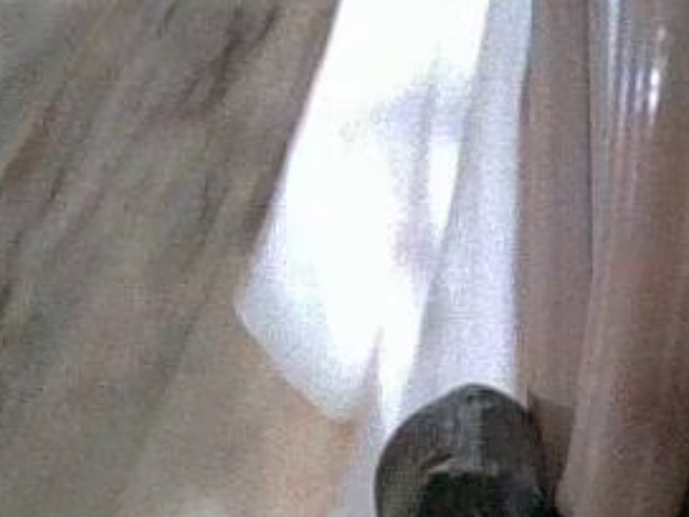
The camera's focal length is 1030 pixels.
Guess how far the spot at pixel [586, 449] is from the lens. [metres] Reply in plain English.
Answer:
In this image, the depth of the spot at pixel [586, 449] is roughly 0.064 metres.
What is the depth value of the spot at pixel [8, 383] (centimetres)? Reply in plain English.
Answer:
The camera sees the spot at pixel [8, 383] at a depth of 99.9 centimetres.
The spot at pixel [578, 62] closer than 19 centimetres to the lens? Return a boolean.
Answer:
true
